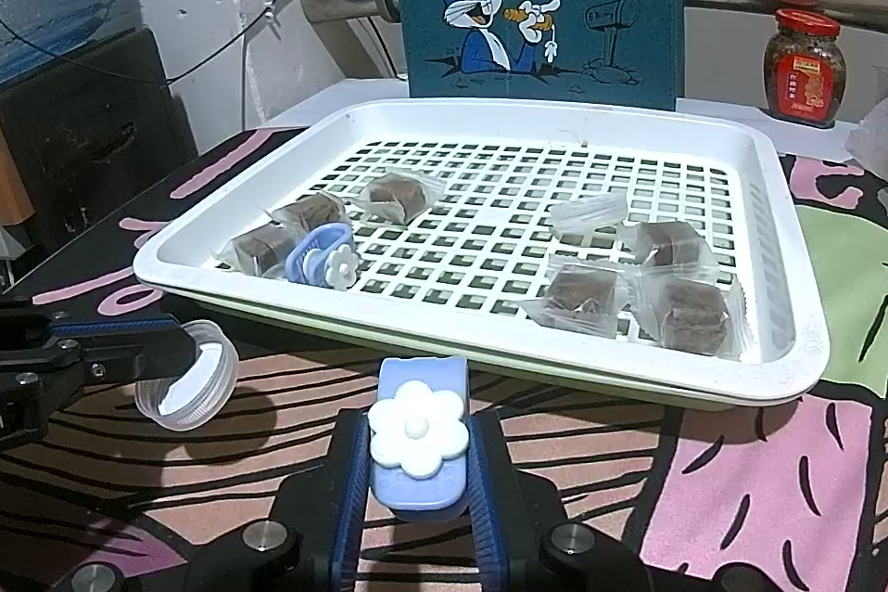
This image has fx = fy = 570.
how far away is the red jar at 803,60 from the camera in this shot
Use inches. It's roughly 15.4 inches from the lens.
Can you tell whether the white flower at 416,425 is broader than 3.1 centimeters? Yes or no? No.
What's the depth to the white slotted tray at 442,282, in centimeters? The depth is 26.4 centimeters.
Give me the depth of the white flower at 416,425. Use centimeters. It's 11.7 centimeters away.
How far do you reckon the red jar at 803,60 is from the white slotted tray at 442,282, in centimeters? It's about 40.6 centimeters.
